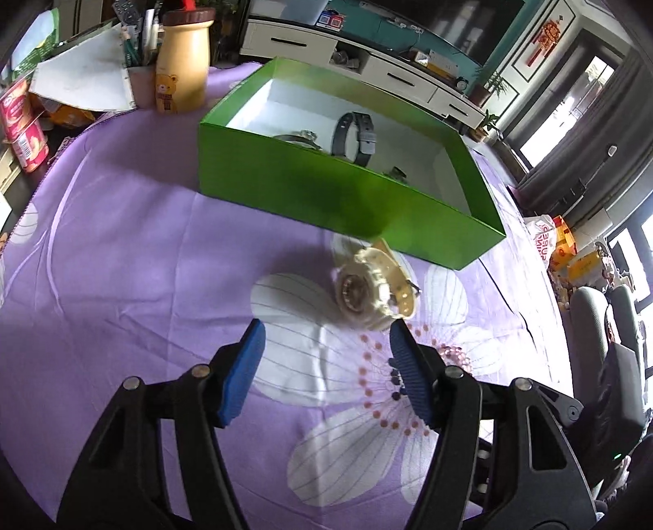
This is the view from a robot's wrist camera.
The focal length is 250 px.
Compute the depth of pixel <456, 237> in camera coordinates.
The depth is 20.8 cm.

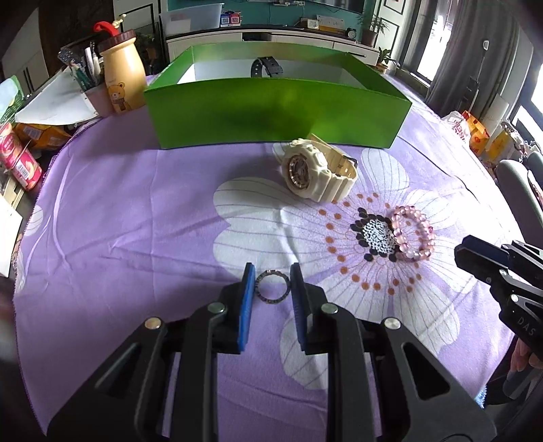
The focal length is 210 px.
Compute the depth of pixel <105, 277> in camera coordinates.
The depth is 12.0 cm.

